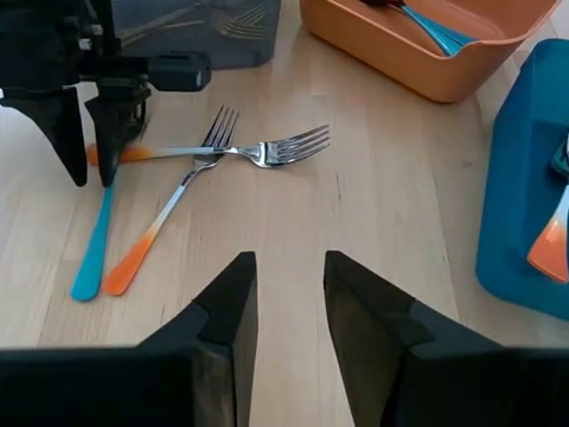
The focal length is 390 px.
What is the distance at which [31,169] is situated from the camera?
1.002 feet

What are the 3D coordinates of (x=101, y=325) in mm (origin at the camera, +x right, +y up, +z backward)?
(-125, -76, -252)

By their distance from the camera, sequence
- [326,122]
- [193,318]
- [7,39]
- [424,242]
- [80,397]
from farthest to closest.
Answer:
[326,122], [424,242], [7,39], [193,318], [80,397]

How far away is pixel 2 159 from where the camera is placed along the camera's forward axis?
1.013 feet

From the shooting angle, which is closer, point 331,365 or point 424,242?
point 331,365

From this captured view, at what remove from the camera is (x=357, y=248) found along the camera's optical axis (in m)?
0.28

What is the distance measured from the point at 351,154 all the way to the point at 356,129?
2.6cm

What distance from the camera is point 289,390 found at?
239 mm

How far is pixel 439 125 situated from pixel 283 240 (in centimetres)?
16.9

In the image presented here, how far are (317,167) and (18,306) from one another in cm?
24.4

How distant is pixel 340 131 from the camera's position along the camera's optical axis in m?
0.33

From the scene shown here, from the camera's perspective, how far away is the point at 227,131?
1.075ft

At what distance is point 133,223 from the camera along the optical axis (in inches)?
11.28

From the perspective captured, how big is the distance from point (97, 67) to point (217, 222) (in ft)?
0.44

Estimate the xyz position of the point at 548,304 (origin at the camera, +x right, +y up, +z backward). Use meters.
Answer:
(0.161, -0.056, -0.250)

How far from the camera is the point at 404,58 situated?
0.32m

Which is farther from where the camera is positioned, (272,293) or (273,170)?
(273,170)

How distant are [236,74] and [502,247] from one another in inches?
10.20

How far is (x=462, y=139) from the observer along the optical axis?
1.084 ft

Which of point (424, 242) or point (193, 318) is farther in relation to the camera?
point (424, 242)

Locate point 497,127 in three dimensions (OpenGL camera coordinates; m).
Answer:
(0.170, 0.069, -0.324)

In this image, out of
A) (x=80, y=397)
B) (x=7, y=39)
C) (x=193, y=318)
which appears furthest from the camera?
(x=7, y=39)

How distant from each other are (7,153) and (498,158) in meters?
0.40
